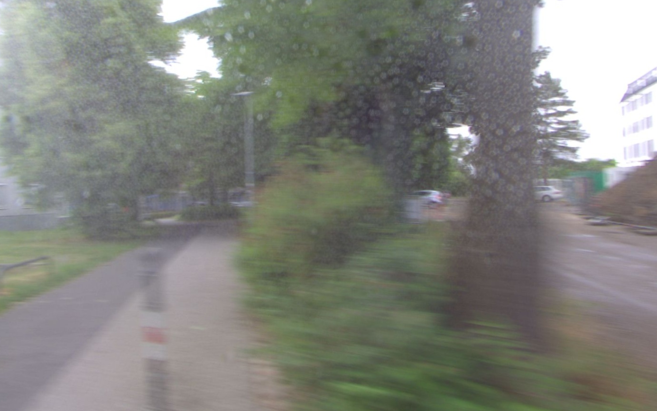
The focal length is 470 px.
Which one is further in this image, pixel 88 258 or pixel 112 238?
pixel 112 238

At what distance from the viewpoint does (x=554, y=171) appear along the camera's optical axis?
2710mm

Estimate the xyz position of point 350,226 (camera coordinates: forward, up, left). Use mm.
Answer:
(5312, -220, -237)

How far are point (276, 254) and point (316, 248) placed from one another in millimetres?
923

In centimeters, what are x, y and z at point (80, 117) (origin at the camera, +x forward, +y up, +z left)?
(1532, 290, 848)

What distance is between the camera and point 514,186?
264cm

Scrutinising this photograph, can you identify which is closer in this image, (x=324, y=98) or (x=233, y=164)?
(x=324, y=98)

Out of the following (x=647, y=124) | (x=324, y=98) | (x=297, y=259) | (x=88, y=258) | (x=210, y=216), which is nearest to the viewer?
(x=324, y=98)

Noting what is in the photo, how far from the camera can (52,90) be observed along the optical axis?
14184 millimetres

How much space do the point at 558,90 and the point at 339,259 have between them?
2.78 m

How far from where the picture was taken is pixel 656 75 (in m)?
77.1

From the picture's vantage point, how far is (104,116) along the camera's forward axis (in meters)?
15.6

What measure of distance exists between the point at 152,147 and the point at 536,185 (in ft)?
52.1

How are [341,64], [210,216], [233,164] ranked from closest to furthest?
[341,64], [233,164], [210,216]

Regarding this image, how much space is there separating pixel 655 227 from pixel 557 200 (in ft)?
48.3

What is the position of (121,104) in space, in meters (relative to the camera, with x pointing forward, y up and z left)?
(16.66, 3.60, 7.70)

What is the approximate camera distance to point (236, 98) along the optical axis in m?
17.3

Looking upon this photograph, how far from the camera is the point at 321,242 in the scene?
15.7 ft

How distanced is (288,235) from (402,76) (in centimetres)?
209

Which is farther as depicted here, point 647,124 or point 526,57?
point 647,124

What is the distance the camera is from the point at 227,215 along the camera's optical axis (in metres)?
32.3

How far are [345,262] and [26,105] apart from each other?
14.2 metres

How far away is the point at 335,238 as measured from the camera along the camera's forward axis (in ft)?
17.0
